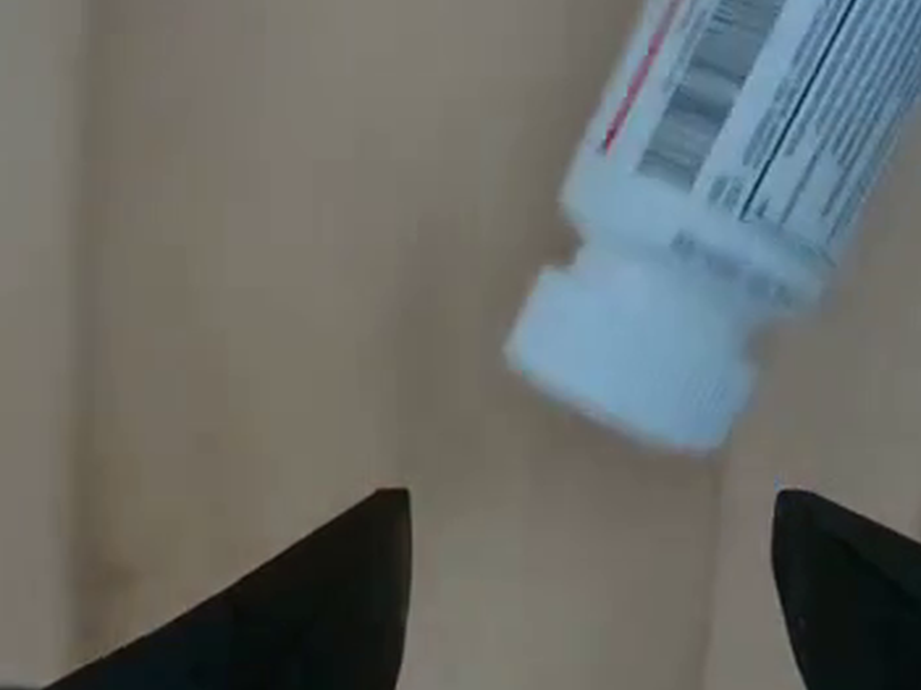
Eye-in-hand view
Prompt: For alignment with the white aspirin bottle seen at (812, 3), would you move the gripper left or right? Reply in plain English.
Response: Horizontally, the white aspirin bottle seen at (812, 3) is offset from the gripper to the right.

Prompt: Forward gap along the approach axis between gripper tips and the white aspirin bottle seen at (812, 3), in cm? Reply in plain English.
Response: Only counting the approach direction, the white aspirin bottle seen at (812, 3) is forward of the fingertip plane by 4.2 centimetres.

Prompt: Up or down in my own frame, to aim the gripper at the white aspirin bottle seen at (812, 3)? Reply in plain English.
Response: For pointing at the white aspirin bottle seen at (812, 3), the required vertical shift in the tool frame is up.

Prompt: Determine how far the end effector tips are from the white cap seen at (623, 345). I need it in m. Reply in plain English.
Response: From the end effector fingertips to the white cap seen at (623, 345) it is 0.041 metres.

